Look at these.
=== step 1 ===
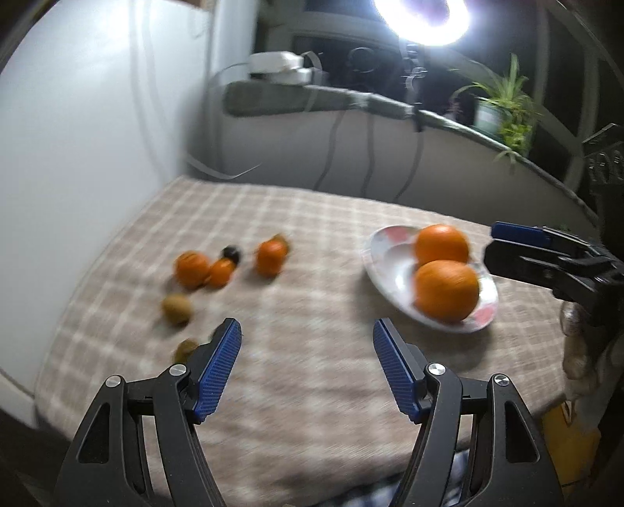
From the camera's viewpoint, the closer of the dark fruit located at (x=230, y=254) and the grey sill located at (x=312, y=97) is the dark fruit.
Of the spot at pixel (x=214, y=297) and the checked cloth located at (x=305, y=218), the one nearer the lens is the spot at pixel (x=214, y=297).
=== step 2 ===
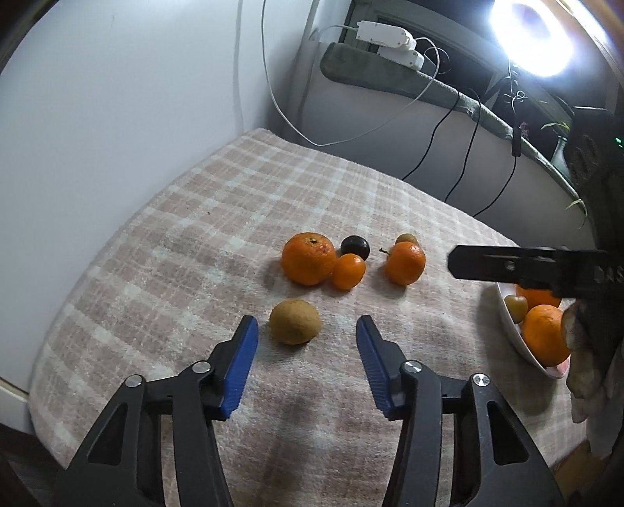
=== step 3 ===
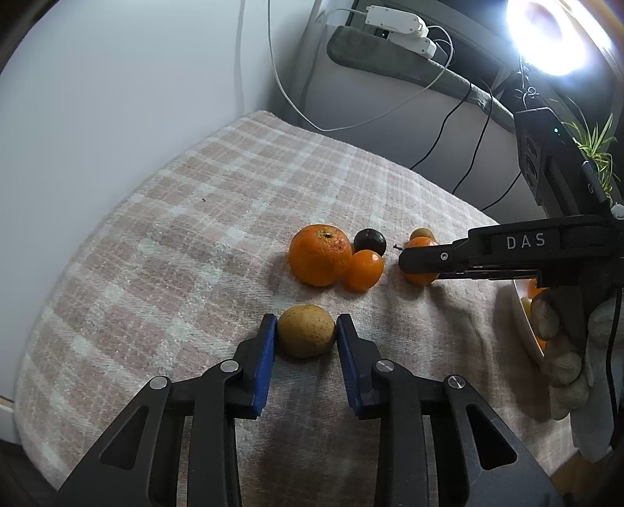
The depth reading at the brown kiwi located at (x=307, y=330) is one hundred six millimetres.
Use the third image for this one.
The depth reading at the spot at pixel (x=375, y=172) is two hundred eighty-one millimetres.
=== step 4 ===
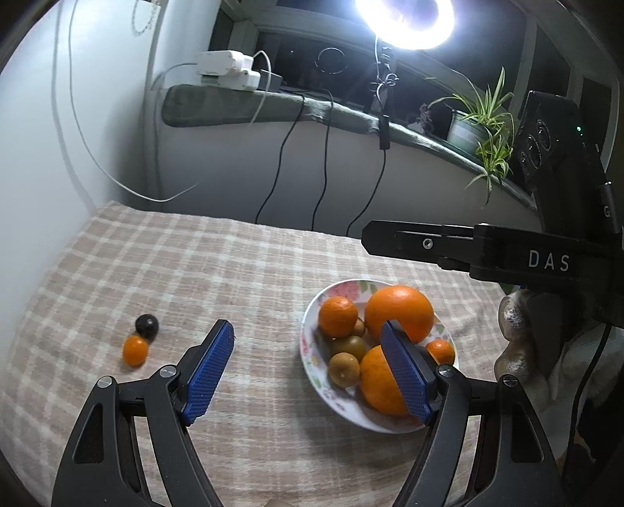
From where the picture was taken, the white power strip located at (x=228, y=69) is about two hundred ninety-nine millimetres away.
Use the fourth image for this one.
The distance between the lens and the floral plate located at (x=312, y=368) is one hundred eighty-three millimetres.
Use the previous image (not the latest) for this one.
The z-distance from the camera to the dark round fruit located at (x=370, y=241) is one hundred seventy-three millimetres.
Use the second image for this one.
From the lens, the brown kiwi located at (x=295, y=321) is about one hundred thirty millimetres away.
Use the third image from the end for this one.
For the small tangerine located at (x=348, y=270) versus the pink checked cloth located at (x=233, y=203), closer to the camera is the small tangerine.
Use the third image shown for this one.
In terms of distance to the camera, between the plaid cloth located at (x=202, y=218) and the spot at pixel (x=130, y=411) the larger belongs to the plaid cloth located at (x=202, y=218).
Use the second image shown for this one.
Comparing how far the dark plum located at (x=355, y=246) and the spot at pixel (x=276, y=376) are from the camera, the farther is the dark plum located at (x=355, y=246).
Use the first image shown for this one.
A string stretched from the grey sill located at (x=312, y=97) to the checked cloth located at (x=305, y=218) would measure two hundred ninety-eight millimetres.
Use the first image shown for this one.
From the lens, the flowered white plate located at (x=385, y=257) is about two hundred eighty-two millimetres away.
